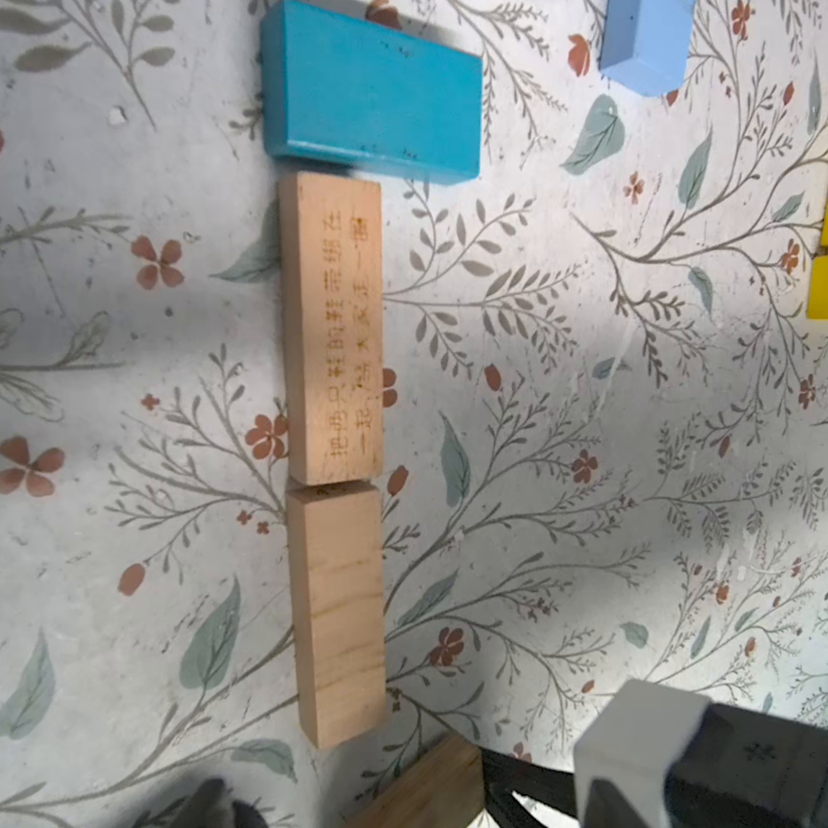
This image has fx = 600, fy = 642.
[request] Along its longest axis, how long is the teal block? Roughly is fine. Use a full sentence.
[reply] The actual length of the teal block is close to 6 cm.
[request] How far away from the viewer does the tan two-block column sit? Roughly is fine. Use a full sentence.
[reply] From the lens, the tan two-block column is about 16 cm away.
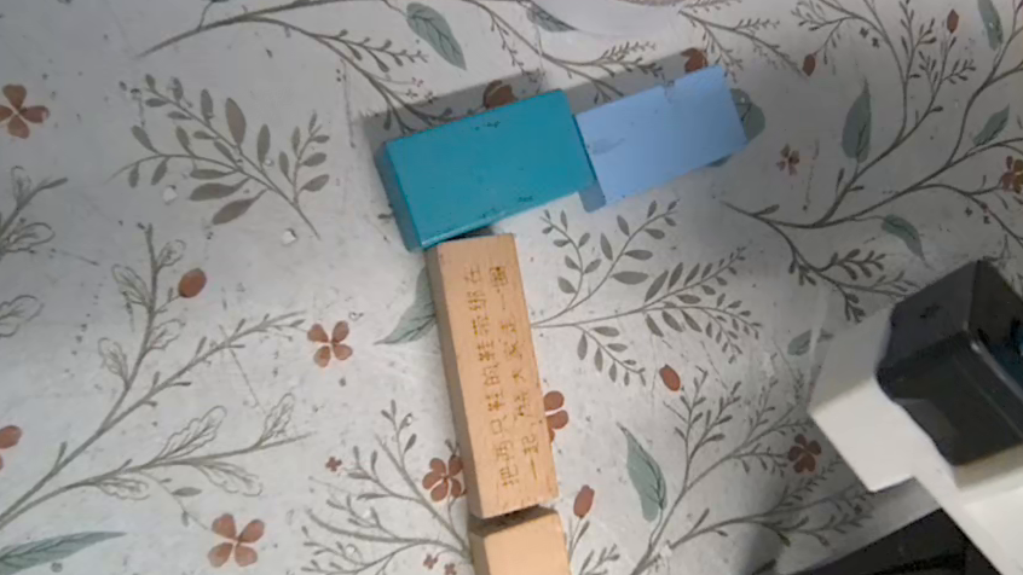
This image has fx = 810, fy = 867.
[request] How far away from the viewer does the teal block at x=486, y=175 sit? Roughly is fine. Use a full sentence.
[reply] From the lens, the teal block at x=486, y=175 is about 23 cm away.
